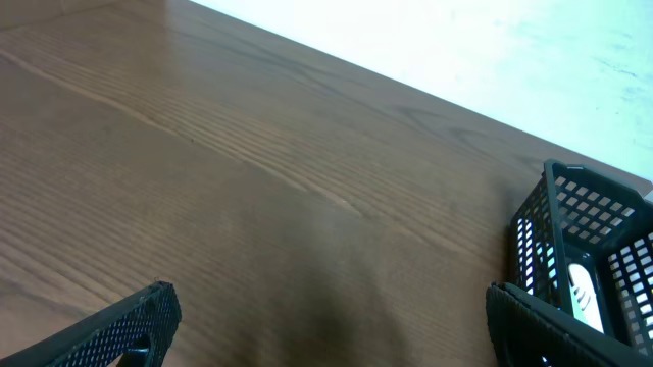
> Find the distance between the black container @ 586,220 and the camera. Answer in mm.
367 millimeters
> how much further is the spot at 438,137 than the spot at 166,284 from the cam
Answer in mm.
400 millimeters
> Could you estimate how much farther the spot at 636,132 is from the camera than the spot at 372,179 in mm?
123 millimeters
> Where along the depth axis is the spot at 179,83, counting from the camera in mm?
433 millimeters
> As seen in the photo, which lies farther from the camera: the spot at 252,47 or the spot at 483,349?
The spot at 252,47
